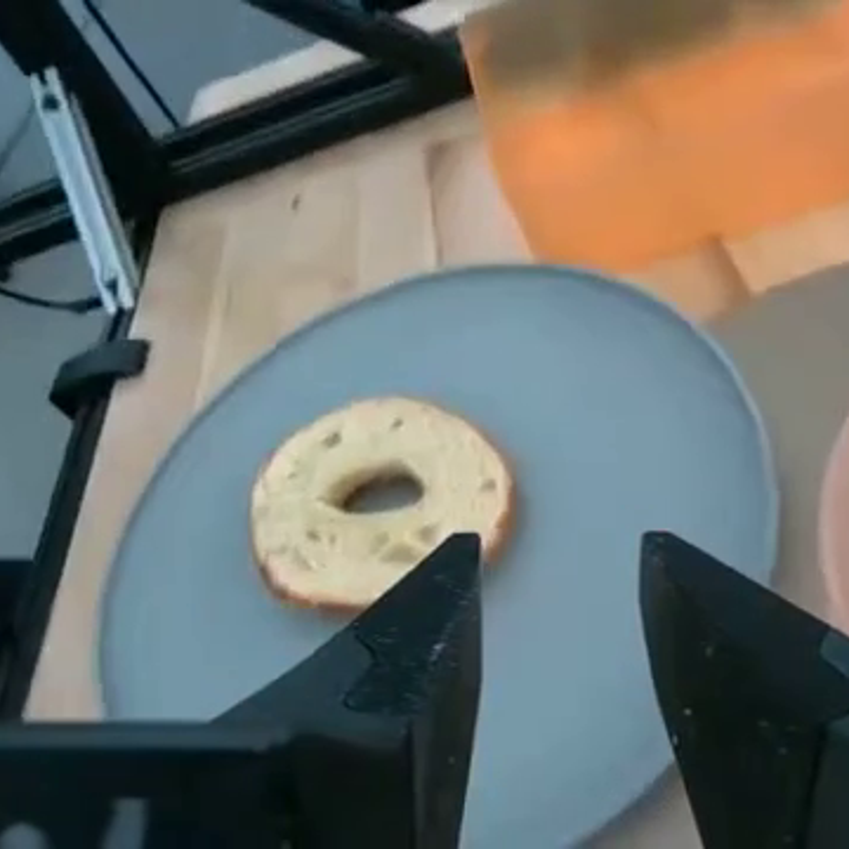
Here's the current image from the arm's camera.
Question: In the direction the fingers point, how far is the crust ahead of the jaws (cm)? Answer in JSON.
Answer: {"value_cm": 14.0}

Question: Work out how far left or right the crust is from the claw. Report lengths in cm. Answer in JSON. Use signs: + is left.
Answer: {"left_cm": 8.7}

